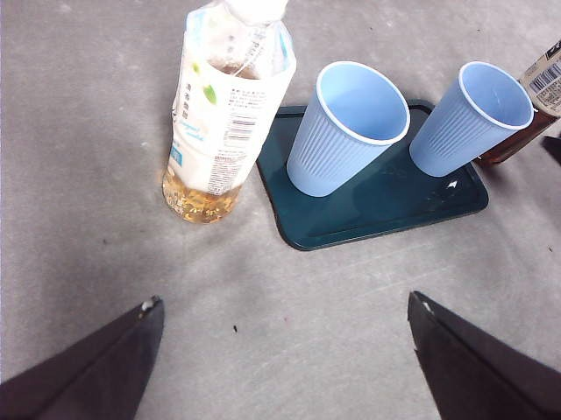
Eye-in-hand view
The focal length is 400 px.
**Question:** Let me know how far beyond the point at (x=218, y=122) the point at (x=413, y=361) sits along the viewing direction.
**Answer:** 11.6 cm

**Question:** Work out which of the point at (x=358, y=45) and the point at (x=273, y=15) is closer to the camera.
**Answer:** the point at (x=273, y=15)

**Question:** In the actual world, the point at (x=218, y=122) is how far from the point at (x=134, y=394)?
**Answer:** 15.7 cm

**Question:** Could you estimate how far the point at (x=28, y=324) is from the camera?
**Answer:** 26.8 cm

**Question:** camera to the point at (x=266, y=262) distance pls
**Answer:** 34.2 cm

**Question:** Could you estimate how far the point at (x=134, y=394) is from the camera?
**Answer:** 10.4 cm

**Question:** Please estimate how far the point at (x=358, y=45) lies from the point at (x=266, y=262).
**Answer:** 33.7 cm

